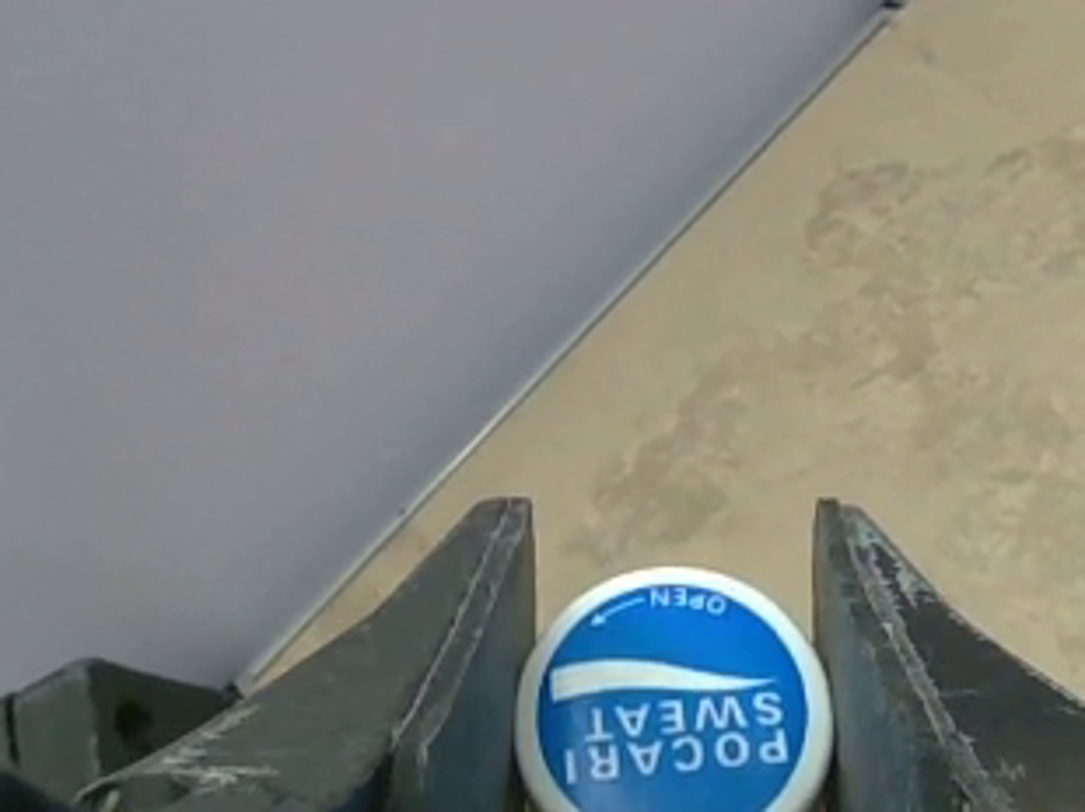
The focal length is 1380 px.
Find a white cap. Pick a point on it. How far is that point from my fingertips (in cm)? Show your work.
Where the fingertips would meet: at (679, 537), depth ~ 14.9 cm
White cap: at (677, 726), depth ~ 12.0 cm
Forward = object depth - fingertip depth = 12.0 - 14.9 = -2.9 cm
Right of the fingertips ~ 0.0 cm
Down from the fingertips ~ 1.3 cm
Straight-line distance = sqrt(forward**2 + right**2 + down**2) = sqrt((-2.9)**2 + 0.0**2 + 1.3**2) = 3.2 cm
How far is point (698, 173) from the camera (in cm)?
90.9
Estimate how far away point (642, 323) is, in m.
0.80
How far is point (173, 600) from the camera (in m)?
0.77
